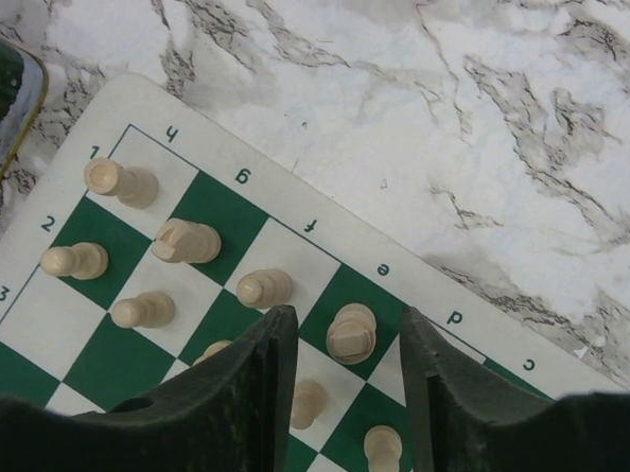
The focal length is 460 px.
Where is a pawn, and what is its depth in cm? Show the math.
Pixel: (77, 260)
Endpoints: (40, 260), (107, 260)
Size in the image = 107 − 40 = 67 px
Real size ≈ 2.6 cm
Depth = focal length × real size ÷ size in the image = 460 × 2.6 ÷ 67 = 17.9 cm
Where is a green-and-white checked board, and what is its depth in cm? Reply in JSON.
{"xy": [31, 344], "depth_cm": 20.1}
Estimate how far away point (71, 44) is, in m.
0.204
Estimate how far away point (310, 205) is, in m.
0.200
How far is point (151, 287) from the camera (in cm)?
20.0
